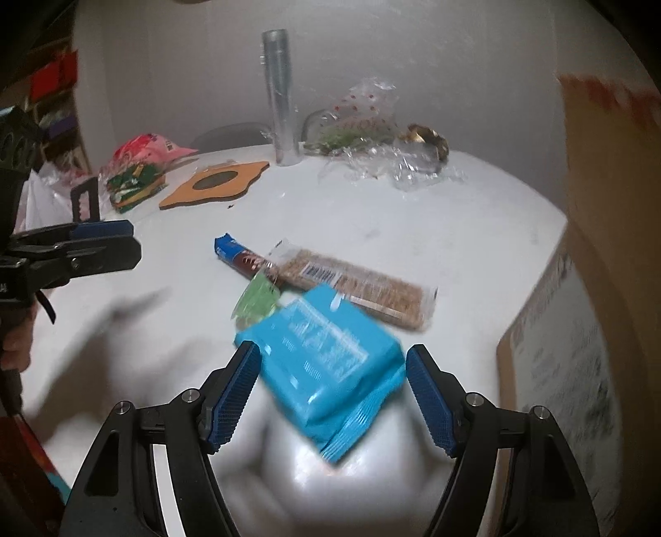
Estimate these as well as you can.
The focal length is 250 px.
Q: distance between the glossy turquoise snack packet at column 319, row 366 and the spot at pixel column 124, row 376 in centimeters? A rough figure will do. About 17 centimeters
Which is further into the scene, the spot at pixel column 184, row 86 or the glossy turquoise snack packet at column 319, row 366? The spot at pixel column 184, row 86
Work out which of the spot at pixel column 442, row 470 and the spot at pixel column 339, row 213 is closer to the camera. The spot at pixel column 442, row 470
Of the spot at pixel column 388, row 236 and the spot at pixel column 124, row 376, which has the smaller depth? The spot at pixel column 124, row 376
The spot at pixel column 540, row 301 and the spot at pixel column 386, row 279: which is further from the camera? The spot at pixel column 386, row 279
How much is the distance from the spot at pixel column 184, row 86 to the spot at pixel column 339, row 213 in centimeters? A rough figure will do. About 125 centimeters
